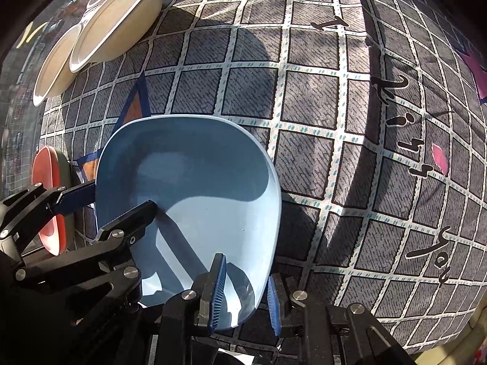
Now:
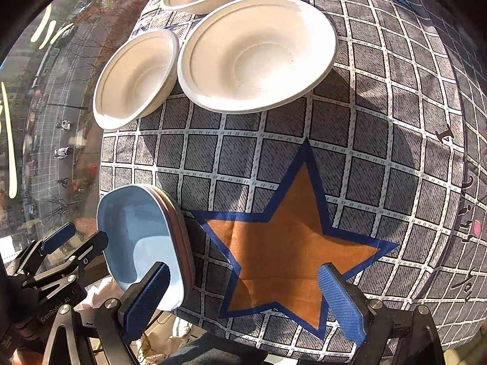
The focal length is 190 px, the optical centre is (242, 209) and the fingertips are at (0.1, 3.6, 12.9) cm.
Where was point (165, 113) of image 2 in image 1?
[75, 86]
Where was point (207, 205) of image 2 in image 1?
[83, 151]
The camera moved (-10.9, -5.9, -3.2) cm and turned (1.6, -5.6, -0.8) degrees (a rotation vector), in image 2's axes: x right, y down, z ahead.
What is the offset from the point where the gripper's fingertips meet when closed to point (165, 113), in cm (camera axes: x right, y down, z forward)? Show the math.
In image 1: (75, 86)
Lens distortion: too large to triangulate
Depth by eye ≈ 24.7 cm
Right of the camera ≈ -11.9 cm
Down from the camera ≈ -14.8 cm
From the fingertips = (right, down, depth) − fingertips = (-11.9, -14.8, 24.7) − (0.1, 3.6, 12.9) = (-12.0, -18.4, 11.8) cm
Would closing now pinch that exact spot? no
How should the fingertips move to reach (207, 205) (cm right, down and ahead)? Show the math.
In image 1: (83, 151)
Lens distortion: too large to triangulate
Depth by eye ≈ 25.2 cm
Right of the camera = (x − centre x) × depth / focal length = (207 − 242) × 25.2 / 190 = -4.6 cm
Down from the camera = (y − centre y) × depth / focal length = (205 − 209) × 25.2 / 190 = -0.5 cm
From the fingertips = (right, down, depth) − fingertips = (-4.6, -0.5, 25.2) − (0.1, 3.6, 12.9) = (-4.7, -4.1, 12.3) cm
Would closing now pinch that exact spot? no
